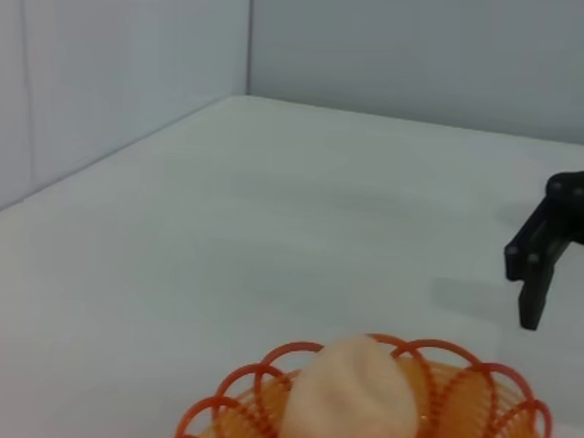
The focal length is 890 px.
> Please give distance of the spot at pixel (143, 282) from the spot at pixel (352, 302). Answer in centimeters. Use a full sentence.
Measured in 3D, the distance from the spot at pixel (143, 282) to the spot at pixel (352, 302) is 12.7 cm.
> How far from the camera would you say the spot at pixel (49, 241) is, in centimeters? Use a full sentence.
Looking through the camera, the spot at pixel (49, 241) is about 58.4 cm away.
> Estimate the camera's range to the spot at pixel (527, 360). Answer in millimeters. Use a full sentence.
The estimated depth of the spot at pixel (527, 360) from the camera is 493 mm.
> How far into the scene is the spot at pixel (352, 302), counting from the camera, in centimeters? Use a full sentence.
In this image, the depth of the spot at pixel (352, 302) is roughly 54.2 cm.
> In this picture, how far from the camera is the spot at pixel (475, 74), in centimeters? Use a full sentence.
The spot at pixel (475, 74) is at a depth of 88.6 cm.
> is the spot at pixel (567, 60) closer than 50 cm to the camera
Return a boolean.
False
